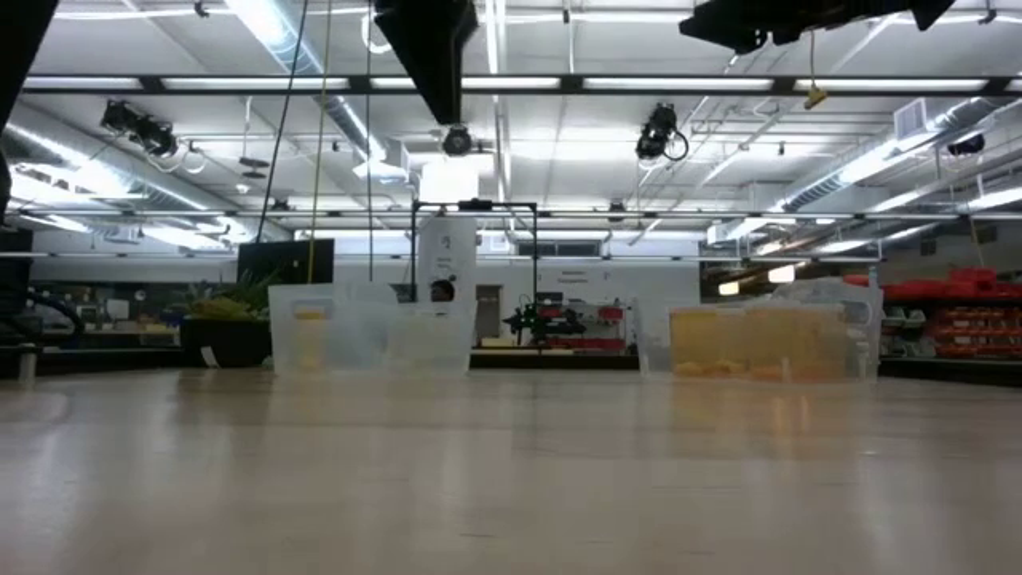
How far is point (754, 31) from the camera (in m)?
0.535
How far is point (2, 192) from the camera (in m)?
0.391
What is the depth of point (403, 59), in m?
0.340
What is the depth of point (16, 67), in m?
0.381
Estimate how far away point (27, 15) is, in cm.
37.4
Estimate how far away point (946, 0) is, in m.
0.433
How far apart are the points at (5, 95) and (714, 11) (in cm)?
55.4
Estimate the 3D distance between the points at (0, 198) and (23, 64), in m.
0.101
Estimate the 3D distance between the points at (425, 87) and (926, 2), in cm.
44.5
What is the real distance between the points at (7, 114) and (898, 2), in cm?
72.2
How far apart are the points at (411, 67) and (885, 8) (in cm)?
42.3
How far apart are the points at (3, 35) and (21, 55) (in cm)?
1.5
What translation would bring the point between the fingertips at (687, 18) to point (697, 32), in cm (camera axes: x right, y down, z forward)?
1.7, 0.2, 2.3
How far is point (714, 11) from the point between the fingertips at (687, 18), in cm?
3.3
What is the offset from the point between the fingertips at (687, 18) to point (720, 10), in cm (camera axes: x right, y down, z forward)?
1.8, 0.9, -3.1
